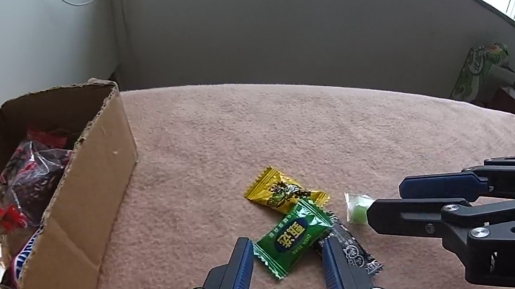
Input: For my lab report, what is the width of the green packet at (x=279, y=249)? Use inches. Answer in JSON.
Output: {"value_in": 0.8}
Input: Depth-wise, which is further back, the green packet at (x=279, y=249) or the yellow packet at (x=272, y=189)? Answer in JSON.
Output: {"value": "yellow packet"}
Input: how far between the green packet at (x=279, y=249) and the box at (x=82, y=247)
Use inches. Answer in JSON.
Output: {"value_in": 4.3}
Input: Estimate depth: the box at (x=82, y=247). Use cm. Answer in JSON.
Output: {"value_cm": 10.0}
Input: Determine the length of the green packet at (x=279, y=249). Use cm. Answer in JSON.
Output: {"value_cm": 4.6}
